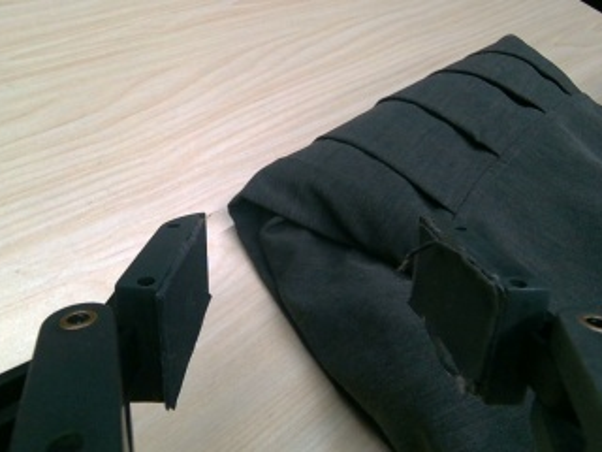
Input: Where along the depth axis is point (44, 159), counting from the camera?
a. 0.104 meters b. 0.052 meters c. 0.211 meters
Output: c. 0.211 meters
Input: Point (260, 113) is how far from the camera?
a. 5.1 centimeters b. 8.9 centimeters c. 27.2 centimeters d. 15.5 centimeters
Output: c. 27.2 centimeters
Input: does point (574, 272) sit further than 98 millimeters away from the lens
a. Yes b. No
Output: a. Yes
